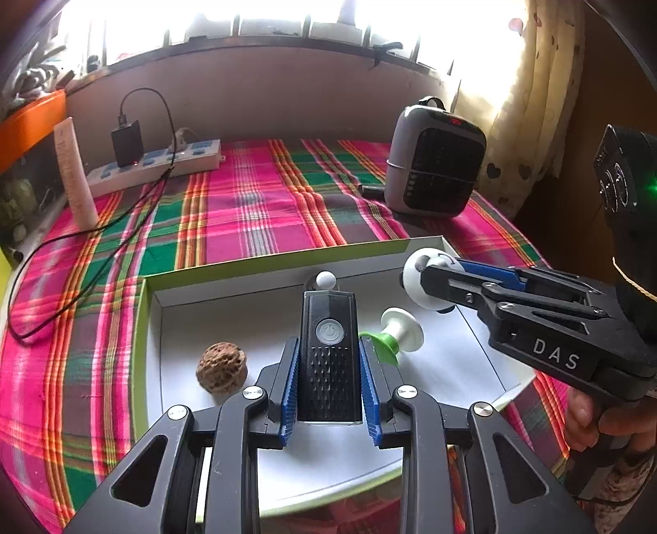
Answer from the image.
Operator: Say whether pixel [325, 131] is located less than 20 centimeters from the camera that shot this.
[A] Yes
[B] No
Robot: B
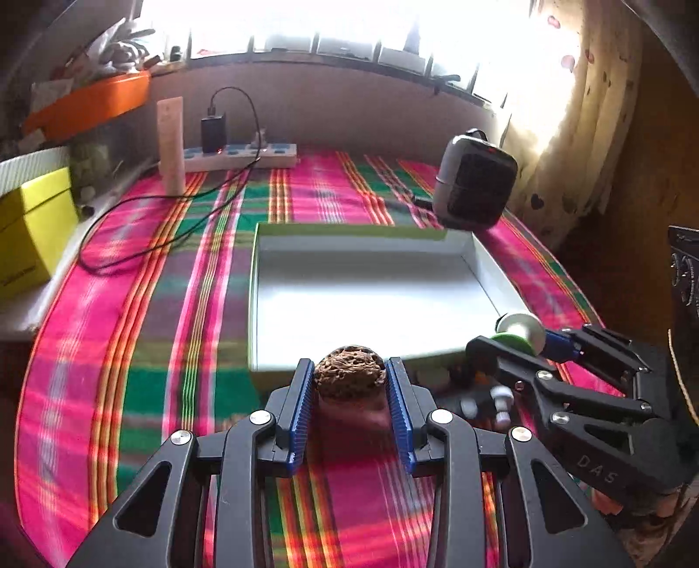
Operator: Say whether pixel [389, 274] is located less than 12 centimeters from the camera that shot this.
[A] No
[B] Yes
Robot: A
